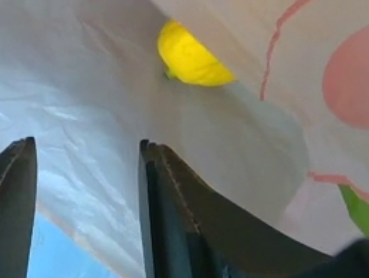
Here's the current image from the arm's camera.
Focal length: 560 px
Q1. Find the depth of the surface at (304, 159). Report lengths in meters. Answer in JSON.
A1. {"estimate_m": 0.292}

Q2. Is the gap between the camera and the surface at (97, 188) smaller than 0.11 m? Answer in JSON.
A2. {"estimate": false}

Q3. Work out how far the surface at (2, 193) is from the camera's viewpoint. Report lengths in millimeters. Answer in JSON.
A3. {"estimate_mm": 101}

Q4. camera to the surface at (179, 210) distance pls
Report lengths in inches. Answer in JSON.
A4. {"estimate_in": 3.8}

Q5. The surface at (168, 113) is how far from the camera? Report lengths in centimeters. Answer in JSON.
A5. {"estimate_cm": 29.5}

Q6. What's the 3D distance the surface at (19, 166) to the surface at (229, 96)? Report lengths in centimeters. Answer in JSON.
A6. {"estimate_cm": 19.2}

